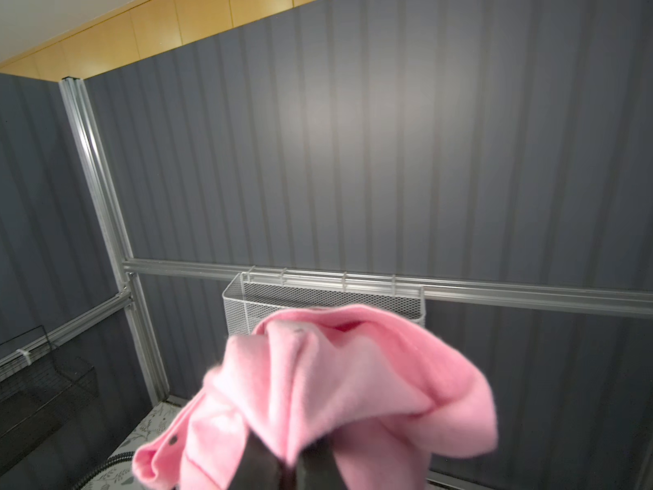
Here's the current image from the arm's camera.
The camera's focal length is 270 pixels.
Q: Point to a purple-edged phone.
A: I'd need a view that shows the purple-edged phone, and this one doesn't.
